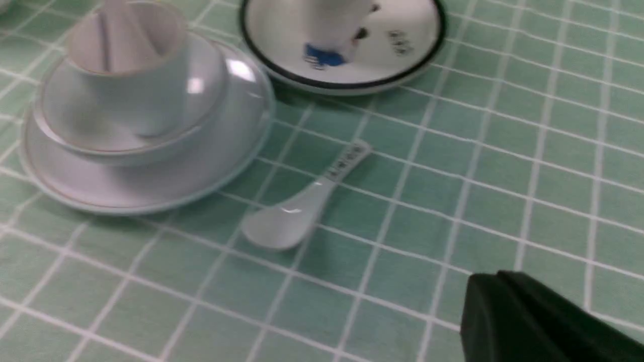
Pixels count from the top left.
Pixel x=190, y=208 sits 325 mm from the camera.
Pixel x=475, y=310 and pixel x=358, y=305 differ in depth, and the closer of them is pixel x=475, y=310.
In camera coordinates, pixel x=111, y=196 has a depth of 310 mm.
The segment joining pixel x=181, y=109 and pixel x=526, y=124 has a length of 282 mm.
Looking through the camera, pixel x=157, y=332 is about 274 mm away.
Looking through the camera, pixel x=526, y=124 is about 392 mm away.
